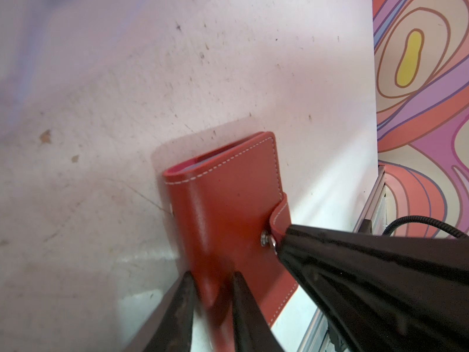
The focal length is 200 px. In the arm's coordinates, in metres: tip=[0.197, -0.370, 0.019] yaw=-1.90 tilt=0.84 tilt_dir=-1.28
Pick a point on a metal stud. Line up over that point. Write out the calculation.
Metal stud: at (264, 240)
Spot straight below the gripper: (211, 286)
Offset right in the picture ≈ 0.032 m
Offset up in the picture ≈ 0.015 m
Picture right, in the arm's axes = (cos(yaw), sin(yaw)) = (cos(-1.90), sin(-1.90)) = (-0.323, -0.946)
Picture up, in the arm's axes = (-sin(yaw), cos(yaw)) = (0.946, -0.323)
Move = offset right × picture right + offset up × picture up = 0.032 × (-0.323, -0.946) + 0.015 × (0.946, -0.323) = (0.004, -0.035) m
Target = tip + move = (0.197, -0.370) + (0.004, -0.035) = (0.201, -0.405) m
Length of the move = √(0.004² + (-0.035)²) = 0.035 m
Lined up to begin with (within 0.02 m)? 0.035 ≥ 0.02, so no
